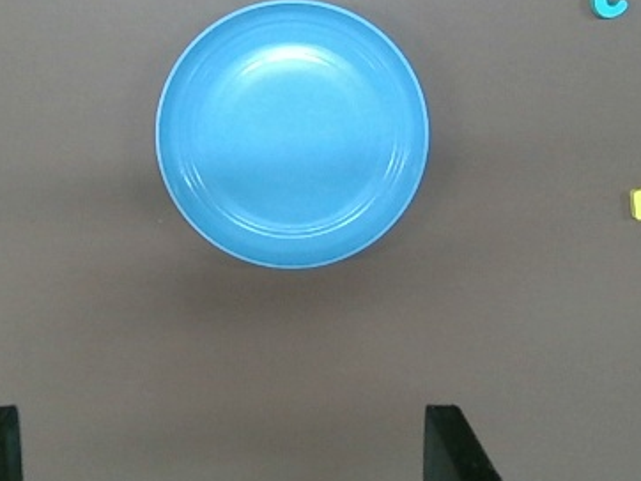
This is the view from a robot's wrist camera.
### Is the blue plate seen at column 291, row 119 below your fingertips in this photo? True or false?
False.

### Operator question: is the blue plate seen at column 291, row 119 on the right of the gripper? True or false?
True.

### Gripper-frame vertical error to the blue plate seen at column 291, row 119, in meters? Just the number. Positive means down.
-0.063

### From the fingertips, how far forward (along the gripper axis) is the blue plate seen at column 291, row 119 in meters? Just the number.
0.358

